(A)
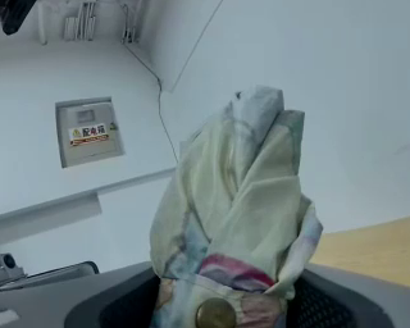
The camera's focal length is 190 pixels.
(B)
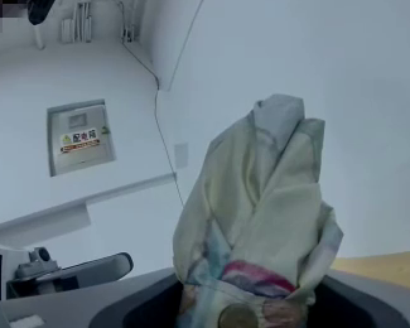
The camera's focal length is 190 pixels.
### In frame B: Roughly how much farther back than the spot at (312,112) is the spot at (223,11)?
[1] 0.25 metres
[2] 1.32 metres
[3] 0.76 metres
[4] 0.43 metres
[1]

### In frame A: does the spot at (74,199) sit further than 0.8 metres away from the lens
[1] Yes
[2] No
[1]

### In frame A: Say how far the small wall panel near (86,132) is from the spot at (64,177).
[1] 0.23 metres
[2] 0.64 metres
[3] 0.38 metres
[3]

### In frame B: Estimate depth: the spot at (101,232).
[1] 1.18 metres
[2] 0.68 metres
[1]

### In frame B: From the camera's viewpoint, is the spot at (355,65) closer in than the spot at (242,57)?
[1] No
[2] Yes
[2]

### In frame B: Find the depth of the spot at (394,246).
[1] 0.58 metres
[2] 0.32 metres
[2]

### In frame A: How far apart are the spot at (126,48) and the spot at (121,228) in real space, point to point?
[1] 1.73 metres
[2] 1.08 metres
[1]

